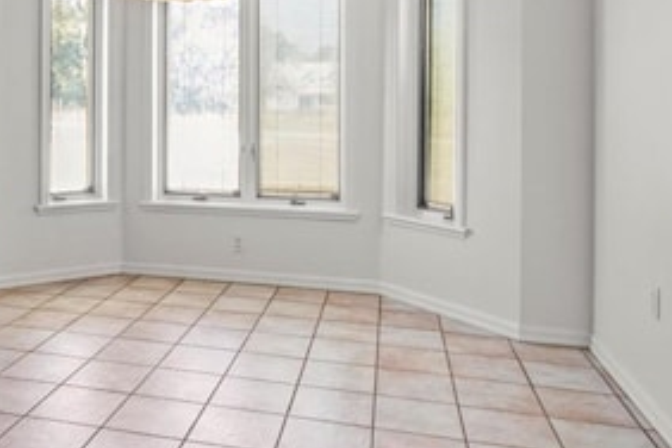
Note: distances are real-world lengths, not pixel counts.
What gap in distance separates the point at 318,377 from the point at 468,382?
66 centimetres

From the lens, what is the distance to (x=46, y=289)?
4778mm

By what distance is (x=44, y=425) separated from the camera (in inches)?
113

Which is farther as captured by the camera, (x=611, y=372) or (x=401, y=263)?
(x=401, y=263)

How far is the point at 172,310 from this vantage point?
14.8ft

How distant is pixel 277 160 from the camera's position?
5.25 m

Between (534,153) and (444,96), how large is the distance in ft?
2.66

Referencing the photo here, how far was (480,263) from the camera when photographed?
4.55 m

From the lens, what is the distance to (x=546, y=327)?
14.3 ft

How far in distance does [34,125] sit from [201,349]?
196 centimetres

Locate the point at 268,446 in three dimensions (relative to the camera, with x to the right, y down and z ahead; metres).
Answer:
(-0.26, 0.79, 2.88)

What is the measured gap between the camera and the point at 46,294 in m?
4.67

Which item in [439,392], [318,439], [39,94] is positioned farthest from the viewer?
[39,94]

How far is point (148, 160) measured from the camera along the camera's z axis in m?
5.18

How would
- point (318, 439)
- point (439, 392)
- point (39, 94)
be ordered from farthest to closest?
point (39, 94)
point (439, 392)
point (318, 439)

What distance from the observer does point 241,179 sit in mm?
5276

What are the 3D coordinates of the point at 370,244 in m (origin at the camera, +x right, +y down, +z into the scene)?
(0.19, 0.11, 5.15)

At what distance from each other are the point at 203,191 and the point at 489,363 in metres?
2.26

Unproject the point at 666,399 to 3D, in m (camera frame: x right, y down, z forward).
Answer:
(1.17, 0.62, 3.28)

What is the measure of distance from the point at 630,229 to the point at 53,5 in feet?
11.8

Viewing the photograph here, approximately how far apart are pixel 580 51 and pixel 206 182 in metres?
2.49

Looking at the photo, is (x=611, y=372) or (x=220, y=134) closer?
(x=611, y=372)

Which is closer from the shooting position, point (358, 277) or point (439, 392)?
point (439, 392)
